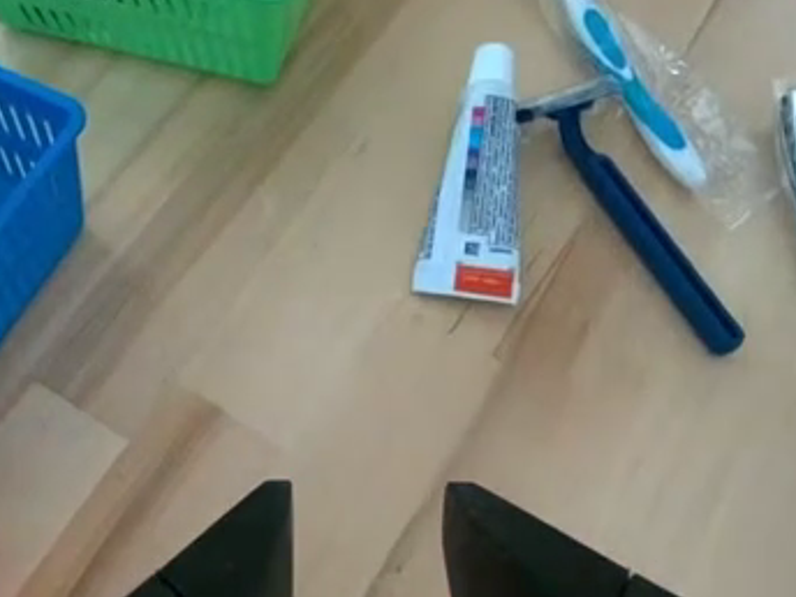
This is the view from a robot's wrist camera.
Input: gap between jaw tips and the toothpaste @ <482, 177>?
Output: 19.3cm
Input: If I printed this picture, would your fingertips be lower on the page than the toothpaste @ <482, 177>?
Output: yes
